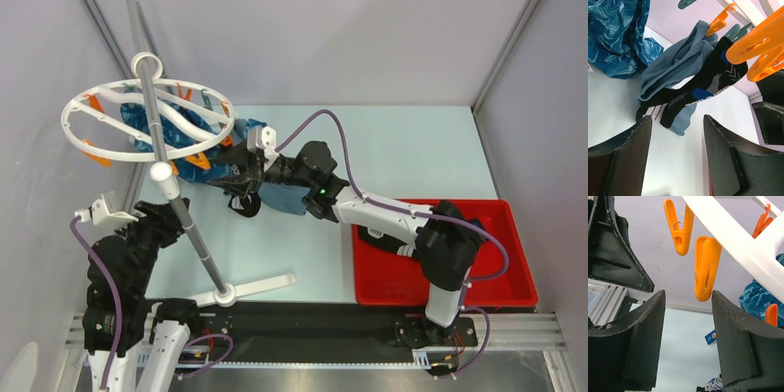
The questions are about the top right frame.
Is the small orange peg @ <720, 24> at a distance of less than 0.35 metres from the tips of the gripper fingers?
yes
